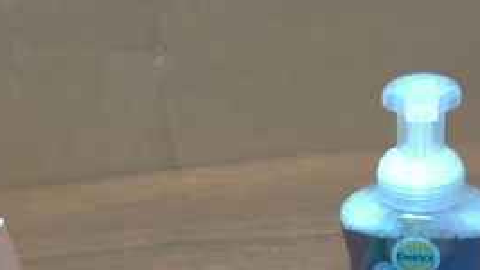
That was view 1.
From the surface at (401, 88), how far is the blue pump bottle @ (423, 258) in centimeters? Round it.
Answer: 8cm.
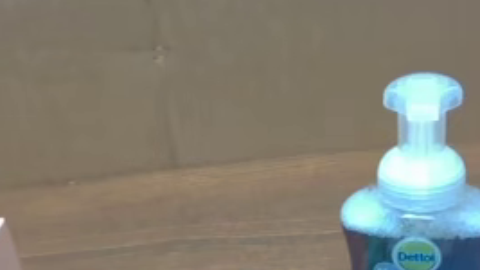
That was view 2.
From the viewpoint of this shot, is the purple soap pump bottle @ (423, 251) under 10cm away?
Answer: No.
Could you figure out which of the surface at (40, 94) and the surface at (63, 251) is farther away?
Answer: The surface at (40, 94).
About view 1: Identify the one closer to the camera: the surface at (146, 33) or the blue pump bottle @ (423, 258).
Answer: The blue pump bottle @ (423, 258).
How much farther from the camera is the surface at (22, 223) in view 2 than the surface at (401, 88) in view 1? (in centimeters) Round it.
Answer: 28cm.
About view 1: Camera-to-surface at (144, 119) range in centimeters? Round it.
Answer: 62cm.
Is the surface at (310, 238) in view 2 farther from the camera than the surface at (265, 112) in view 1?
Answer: No.
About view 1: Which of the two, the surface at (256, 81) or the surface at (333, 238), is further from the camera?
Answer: The surface at (256, 81).
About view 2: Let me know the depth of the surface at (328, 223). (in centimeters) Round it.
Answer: 49cm.
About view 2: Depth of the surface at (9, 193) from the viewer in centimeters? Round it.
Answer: 64cm.
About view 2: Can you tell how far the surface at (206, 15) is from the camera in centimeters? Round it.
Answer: 57cm.
